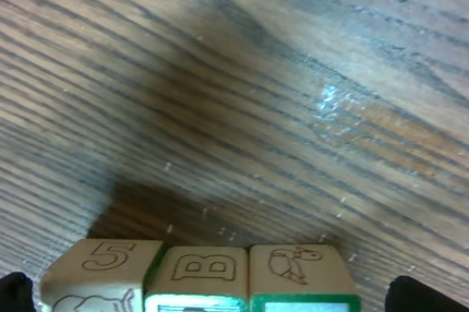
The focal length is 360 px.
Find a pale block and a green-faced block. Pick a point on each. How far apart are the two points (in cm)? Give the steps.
Pale block: at (94, 280), depth ~ 9.7 cm
Green-faced block: at (304, 299), depth ~ 9.3 cm
Difference in the image plane ~ 5.7 cm
Depth difference = 9.7 - 9.3 = 0.4 cm
Straight-line distance = sqrt(difference in the image plane**2 + depth difference**2) = sqrt(5.7**2 + 0.4**2) = 5.7 cm
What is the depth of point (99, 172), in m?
0.125
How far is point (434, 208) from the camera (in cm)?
11.8
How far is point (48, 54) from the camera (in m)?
0.118
